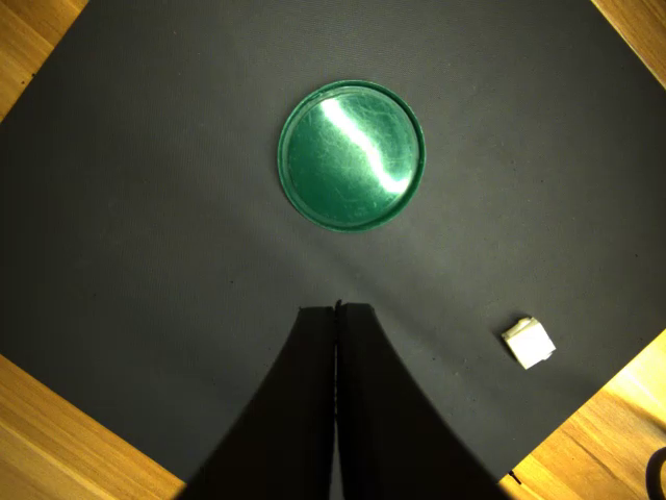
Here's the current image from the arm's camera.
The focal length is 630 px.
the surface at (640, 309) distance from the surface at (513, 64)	15cm
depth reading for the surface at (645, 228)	33cm
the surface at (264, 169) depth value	31cm
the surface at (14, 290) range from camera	32cm
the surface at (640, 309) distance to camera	34cm
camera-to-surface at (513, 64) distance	30cm
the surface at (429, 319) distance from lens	33cm
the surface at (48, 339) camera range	32cm
